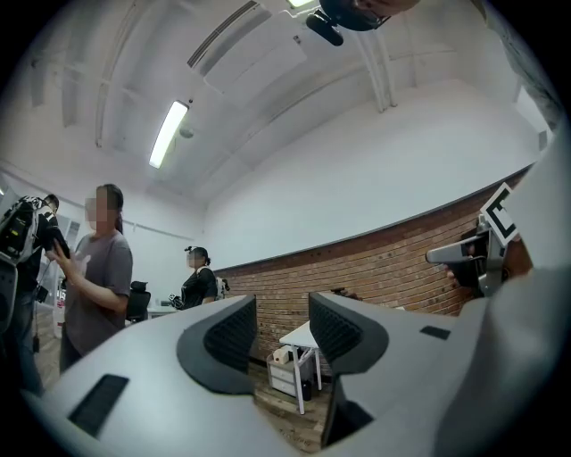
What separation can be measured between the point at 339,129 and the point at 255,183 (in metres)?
1.48

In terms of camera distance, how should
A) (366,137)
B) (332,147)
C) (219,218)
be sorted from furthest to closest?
(219,218), (332,147), (366,137)

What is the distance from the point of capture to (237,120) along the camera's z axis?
1.60 m

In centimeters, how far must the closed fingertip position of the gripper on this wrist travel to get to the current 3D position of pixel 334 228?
118.2

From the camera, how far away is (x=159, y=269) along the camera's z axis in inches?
77.26

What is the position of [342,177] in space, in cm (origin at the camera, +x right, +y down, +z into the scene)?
(60.8, -52.0, 126.9)

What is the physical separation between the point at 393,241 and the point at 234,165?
2601 mm

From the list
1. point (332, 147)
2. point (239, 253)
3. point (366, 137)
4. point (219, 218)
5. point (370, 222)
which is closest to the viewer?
point (370, 222)

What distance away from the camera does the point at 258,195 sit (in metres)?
2.02

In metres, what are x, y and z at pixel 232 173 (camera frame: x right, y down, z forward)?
(-0.985, -1.064, 2.449)

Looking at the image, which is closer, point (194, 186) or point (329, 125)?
point (329, 125)

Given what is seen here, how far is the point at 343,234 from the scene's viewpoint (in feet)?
3.71

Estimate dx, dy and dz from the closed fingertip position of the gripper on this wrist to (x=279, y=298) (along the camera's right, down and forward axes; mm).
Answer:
(-44, 781, 1371)

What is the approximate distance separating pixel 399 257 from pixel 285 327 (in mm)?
1345

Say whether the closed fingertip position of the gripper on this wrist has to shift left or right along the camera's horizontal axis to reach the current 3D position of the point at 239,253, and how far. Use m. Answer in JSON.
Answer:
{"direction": "left", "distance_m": 0.646}

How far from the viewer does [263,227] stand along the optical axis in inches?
69.16

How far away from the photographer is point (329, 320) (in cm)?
7.0

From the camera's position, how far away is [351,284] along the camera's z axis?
1.09m

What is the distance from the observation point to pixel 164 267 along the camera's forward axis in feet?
6.74

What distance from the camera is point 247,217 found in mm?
2031

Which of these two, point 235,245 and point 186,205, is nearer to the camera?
point 235,245

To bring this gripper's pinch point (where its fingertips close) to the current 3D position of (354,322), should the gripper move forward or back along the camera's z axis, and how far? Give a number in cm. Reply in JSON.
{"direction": "back", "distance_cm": 5.9}

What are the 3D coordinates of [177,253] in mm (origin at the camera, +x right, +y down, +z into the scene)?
(-2176, 521, 2344)

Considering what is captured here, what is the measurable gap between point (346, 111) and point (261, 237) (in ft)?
7.03

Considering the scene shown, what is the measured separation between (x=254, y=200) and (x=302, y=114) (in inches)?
56.87

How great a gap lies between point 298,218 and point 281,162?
3.294 feet
